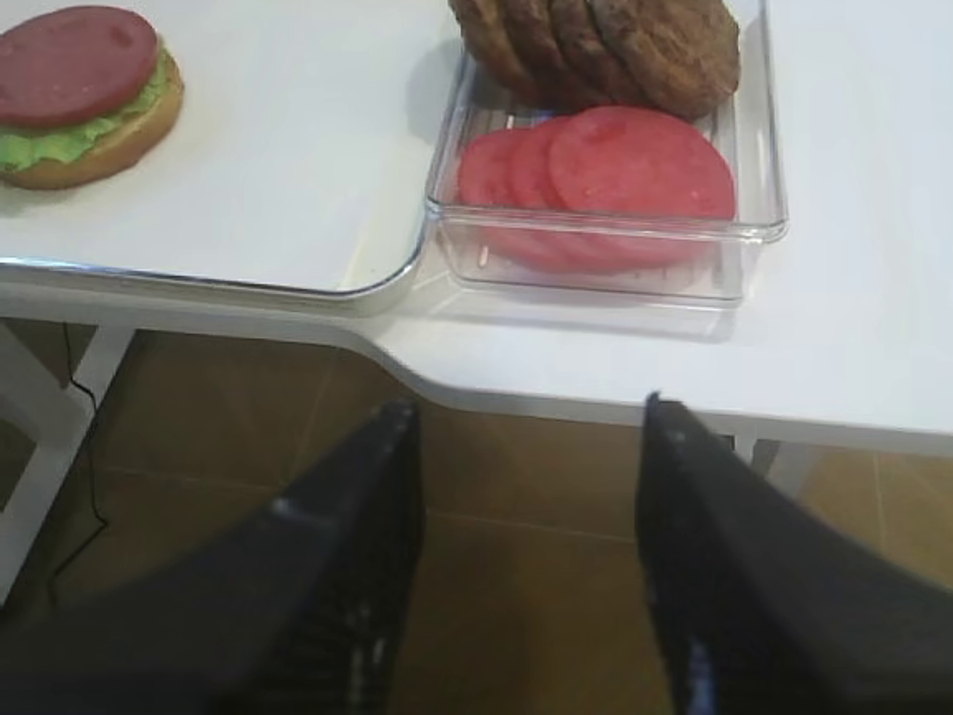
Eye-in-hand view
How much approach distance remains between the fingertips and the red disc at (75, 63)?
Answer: The red disc at (75, 63) is 0.286 m ahead.
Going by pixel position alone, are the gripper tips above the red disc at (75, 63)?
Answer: No.
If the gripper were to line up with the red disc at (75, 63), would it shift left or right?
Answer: Left for the red disc at (75, 63).
